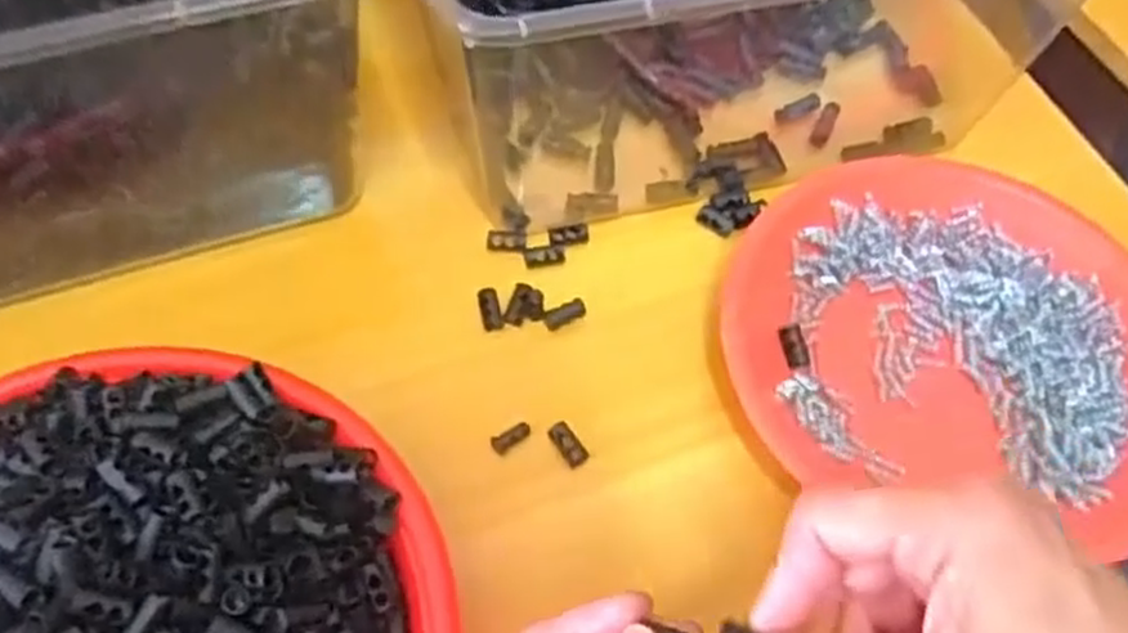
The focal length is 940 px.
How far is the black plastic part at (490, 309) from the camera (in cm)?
41.6
